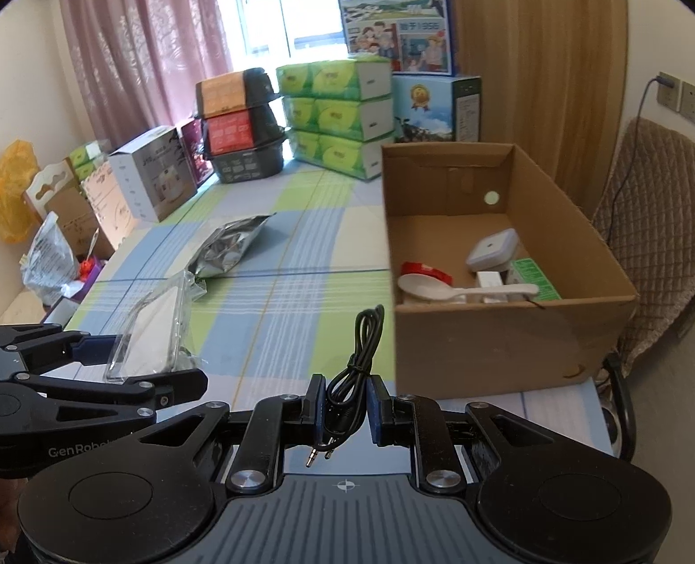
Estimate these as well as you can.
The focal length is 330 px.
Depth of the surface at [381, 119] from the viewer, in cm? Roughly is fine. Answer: Roughly 60 centimetres
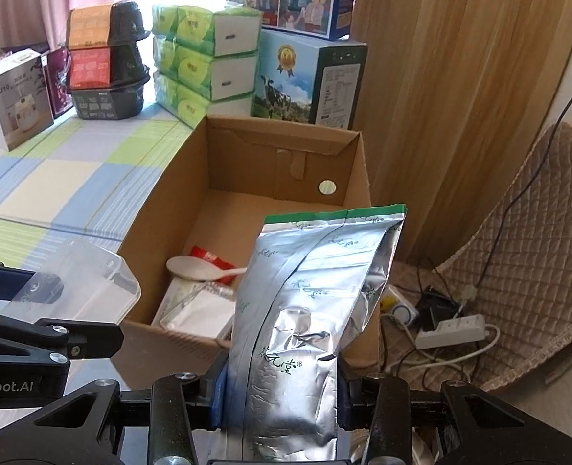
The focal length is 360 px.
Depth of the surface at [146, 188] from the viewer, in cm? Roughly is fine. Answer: Roughly 56 centimetres
